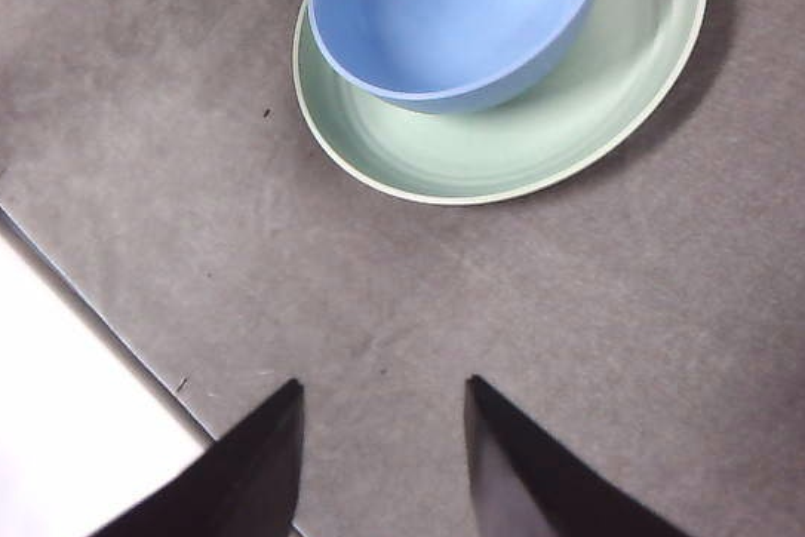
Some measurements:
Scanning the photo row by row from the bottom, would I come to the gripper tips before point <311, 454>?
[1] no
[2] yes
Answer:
1
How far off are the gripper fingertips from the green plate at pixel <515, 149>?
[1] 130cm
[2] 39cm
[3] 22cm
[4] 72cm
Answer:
3
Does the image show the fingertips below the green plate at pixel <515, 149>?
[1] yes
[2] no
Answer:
1
